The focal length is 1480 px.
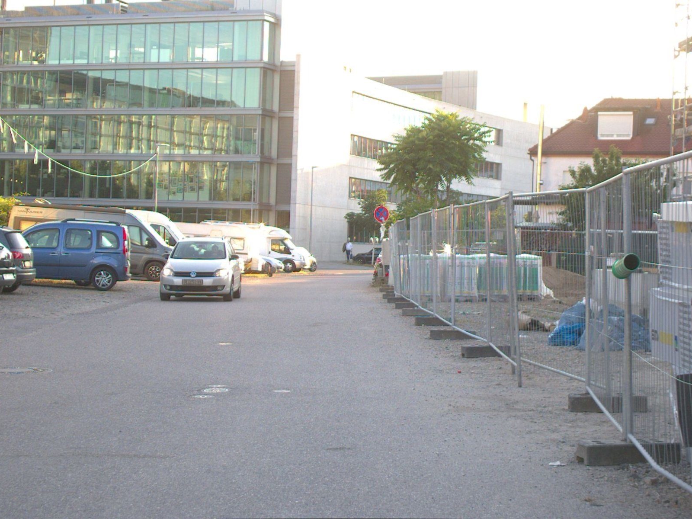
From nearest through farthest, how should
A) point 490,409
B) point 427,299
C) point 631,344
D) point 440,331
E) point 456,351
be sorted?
point 631,344, point 490,409, point 456,351, point 440,331, point 427,299

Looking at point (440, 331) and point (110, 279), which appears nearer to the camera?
point (440, 331)

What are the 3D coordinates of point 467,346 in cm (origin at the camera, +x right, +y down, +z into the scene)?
(171, 121, 2090)

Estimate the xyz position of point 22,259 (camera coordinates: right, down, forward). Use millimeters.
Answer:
(-6838, -6, 31261)

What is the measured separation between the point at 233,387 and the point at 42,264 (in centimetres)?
2058

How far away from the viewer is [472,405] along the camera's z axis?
13614mm

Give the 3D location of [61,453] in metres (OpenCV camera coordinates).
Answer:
(-1.98, 1.34, 10.30)

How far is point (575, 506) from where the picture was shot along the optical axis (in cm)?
852

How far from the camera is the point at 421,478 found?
9470 millimetres

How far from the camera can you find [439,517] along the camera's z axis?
26.8 feet

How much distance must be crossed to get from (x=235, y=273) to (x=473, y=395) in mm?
21965

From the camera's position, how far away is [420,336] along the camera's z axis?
22922mm

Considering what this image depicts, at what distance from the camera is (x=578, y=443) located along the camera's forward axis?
1122cm

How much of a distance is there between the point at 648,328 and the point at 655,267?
47 cm

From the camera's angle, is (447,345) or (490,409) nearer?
(490,409)

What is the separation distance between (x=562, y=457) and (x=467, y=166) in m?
43.5

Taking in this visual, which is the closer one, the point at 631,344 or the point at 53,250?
the point at 631,344

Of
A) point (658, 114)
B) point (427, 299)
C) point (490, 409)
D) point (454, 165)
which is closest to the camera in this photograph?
point (490, 409)

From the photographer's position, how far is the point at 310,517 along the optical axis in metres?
8.10

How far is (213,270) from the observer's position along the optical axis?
118 feet

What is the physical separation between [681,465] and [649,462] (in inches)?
8.9

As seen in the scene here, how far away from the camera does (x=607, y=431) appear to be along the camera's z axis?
38.8 ft

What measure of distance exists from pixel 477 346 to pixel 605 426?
343 inches
